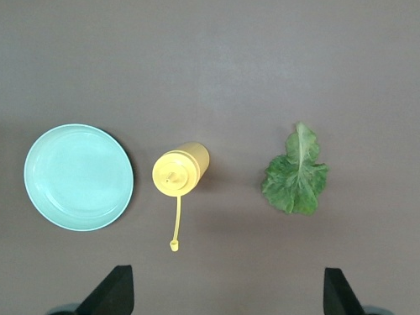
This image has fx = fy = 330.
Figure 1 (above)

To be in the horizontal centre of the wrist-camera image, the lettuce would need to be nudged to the left.
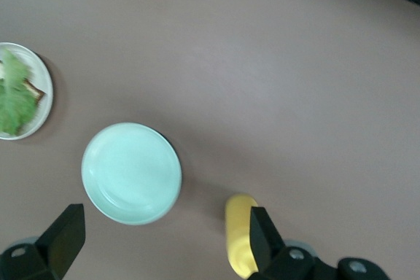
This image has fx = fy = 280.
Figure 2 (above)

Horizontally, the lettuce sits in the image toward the left.
